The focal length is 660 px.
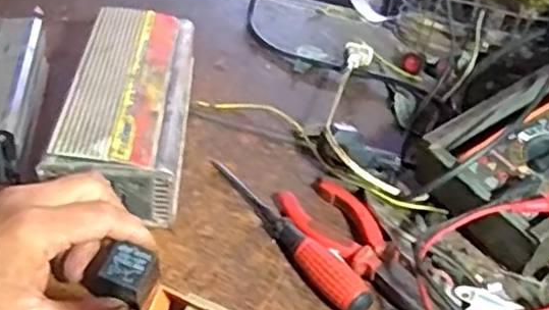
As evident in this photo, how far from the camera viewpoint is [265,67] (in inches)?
25.56

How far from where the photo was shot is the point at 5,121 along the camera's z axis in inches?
17.92

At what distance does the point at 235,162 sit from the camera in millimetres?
535

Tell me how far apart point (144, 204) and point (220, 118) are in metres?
0.15

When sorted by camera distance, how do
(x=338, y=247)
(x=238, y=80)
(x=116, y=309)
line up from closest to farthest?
(x=116, y=309), (x=338, y=247), (x=238, y=80)

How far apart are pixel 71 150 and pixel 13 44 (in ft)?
0.54

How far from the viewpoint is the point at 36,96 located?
537mm

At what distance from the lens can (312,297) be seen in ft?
1.43

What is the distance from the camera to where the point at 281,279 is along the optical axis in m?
0.44

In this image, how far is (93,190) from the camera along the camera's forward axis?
393 millimetres

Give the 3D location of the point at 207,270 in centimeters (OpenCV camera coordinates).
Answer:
(-4.5, 7.6, 44.2)

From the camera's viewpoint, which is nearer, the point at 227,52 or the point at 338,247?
the point at 338,247

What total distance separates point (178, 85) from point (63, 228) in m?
0.19

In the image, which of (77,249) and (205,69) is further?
(205,69)

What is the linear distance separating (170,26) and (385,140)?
21.2cm

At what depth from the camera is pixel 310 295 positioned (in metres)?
0.44

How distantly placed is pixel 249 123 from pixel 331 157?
88 mm

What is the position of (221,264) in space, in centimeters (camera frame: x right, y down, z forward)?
(-3.6, 7.3, 44.8)

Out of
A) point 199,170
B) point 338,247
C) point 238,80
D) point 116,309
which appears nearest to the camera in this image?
point 116,309

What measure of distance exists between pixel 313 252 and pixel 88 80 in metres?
0.21

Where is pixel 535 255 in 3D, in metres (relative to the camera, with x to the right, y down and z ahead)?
(0.163, 0.062, 0.440)

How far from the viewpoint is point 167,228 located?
466 millimetres

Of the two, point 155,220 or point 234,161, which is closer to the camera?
point 155,220
